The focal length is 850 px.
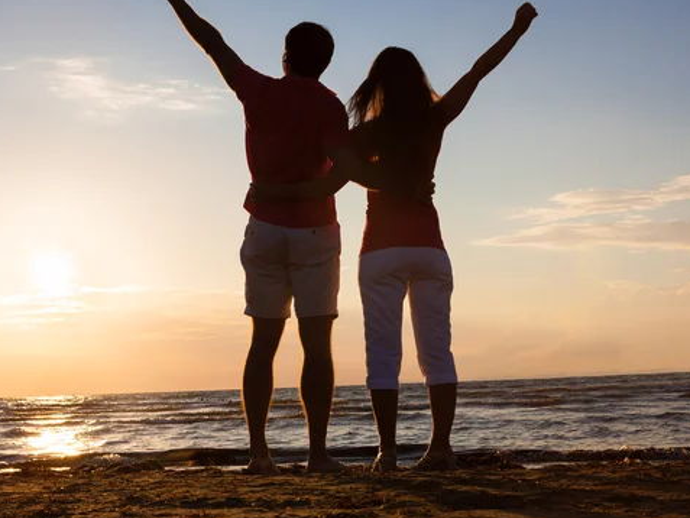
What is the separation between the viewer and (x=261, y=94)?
4.54 m

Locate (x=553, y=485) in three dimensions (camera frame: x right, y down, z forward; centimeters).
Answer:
(88, 96, 365)

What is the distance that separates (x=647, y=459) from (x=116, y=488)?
4.91m

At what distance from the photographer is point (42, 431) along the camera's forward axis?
20.7 metres

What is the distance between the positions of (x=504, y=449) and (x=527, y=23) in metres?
6.48

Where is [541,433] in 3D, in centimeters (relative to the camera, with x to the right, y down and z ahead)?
(297, 263, 1303)

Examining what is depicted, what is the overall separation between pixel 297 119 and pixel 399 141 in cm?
57

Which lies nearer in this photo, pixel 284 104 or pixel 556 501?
pixel 556 501

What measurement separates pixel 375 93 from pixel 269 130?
640 mm

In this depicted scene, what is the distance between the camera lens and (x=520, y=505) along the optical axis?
3.15 meters

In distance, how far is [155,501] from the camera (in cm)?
353

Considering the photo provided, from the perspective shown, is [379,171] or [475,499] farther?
[379,171]

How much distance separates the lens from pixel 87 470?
241 inches

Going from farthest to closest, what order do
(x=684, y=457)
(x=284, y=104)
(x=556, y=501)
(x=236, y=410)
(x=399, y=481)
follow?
(x=236, y=410)
(x=684, y=457)
(x=284, y=104)
(x=399, y=481)
(x=556, y=501)

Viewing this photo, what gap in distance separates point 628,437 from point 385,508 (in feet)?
31.8

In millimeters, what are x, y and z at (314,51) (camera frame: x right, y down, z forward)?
(-165, -1130, 4617)

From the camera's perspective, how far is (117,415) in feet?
98.0

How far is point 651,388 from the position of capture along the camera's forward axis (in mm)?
35686

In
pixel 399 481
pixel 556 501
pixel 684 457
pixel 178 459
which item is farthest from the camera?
pixel 178 459

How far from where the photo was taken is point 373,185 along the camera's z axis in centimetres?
453

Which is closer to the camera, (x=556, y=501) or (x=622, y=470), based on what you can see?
(x=556, y=501)

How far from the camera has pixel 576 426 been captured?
45.6ft

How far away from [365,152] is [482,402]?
2248 centimetres
